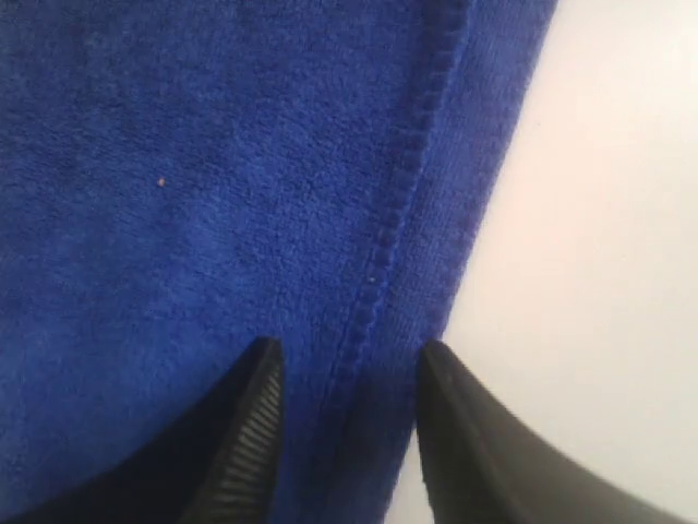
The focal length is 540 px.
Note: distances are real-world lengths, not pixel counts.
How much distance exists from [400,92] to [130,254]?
0.074 meters

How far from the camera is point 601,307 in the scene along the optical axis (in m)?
0.127

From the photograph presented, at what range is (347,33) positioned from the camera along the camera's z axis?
0.129 m

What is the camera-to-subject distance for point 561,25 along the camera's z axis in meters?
0.133

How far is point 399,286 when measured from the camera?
12.1 centimetres

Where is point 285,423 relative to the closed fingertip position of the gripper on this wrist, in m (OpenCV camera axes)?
(-0.014, 0.011, 0.004)

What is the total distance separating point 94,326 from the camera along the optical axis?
0.123m

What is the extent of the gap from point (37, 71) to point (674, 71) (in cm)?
15.3

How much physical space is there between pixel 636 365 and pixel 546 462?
2.58 inches

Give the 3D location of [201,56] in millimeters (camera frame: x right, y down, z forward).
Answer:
(-35, -44, 130)

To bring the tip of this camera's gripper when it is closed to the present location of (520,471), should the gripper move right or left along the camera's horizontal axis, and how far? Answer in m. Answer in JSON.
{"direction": "right", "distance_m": 0.023}

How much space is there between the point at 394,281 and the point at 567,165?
0.168 ft

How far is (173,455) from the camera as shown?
2.86 inches

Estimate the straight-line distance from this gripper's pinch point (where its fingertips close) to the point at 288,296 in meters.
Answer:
0.023

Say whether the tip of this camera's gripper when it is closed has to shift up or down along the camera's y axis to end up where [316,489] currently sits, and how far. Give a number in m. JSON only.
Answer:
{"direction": "down", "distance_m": 0.023}

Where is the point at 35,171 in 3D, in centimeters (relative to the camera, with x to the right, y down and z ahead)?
(-7.4, -1.6, 12.8)

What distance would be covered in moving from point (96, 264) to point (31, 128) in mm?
37

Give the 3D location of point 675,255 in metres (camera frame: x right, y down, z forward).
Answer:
(0.077, 0.004, 0.127)

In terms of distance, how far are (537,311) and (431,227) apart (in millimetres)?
33

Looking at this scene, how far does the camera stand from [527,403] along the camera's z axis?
12.7cm

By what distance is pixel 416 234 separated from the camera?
0.402 feet

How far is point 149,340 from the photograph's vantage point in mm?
122
